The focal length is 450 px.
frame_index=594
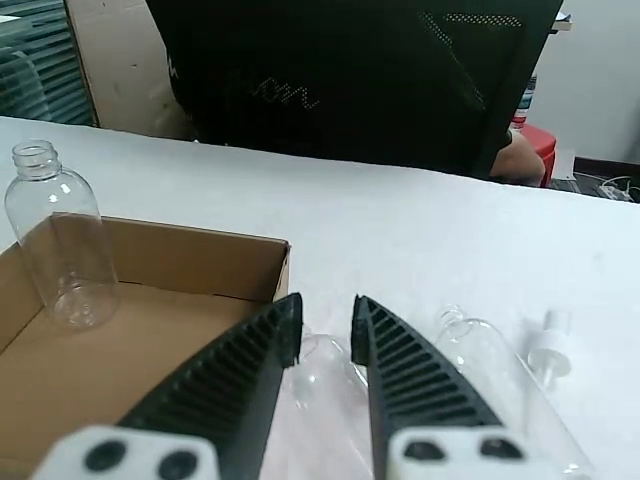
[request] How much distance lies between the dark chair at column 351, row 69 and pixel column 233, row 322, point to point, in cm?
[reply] ~36.2 cm.
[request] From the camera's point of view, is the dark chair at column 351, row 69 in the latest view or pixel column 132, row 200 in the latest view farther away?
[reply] The dark chair at column 351, row 69 in the latest view.
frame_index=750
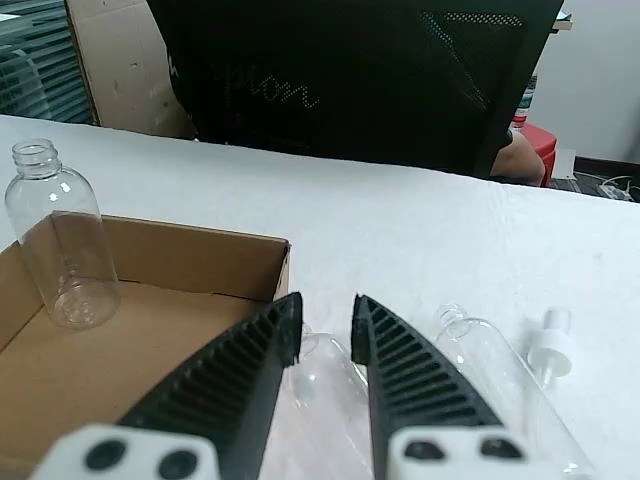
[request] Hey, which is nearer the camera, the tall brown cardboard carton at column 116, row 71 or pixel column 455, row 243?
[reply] Pixel column 455, row 243.
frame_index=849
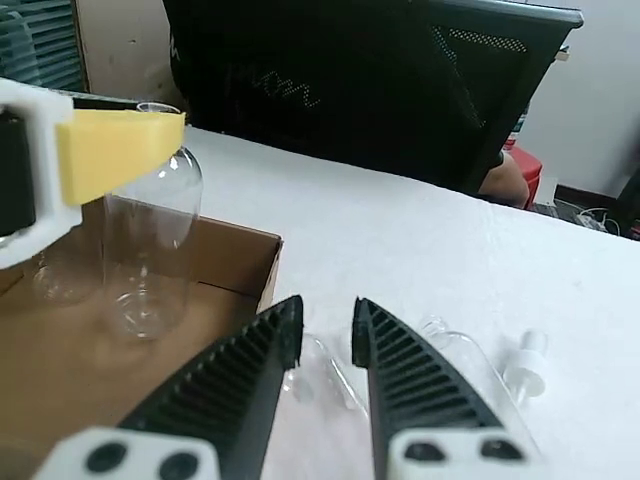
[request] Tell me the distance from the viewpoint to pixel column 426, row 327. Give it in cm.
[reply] ~31.0 cm.
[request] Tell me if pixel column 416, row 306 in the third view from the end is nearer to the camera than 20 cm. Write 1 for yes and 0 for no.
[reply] 0
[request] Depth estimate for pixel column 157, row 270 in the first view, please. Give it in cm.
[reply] ~28.7 cm.
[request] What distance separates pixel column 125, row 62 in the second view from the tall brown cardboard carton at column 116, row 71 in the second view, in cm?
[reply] ~5.1 cm.
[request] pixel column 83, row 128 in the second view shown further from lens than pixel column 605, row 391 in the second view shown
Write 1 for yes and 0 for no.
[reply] 1
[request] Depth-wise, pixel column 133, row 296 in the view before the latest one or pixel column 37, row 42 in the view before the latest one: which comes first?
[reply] Pixel column 133, row 296 in the view before the latest one.
